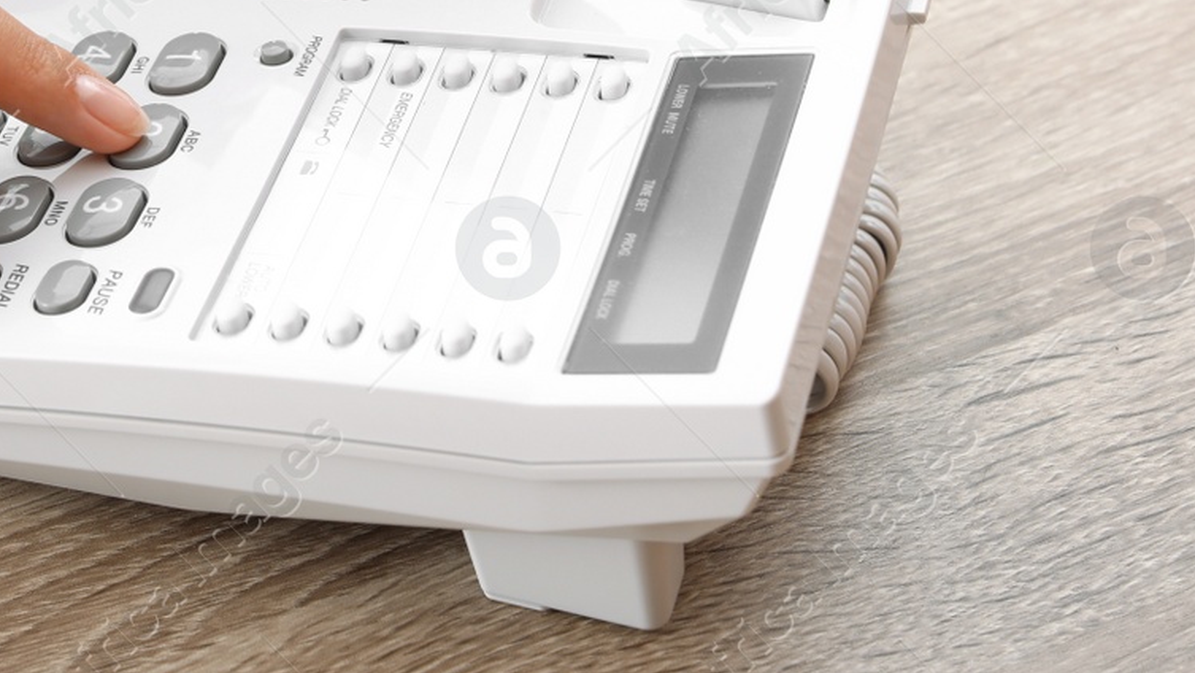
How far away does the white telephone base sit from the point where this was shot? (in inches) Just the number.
21.8
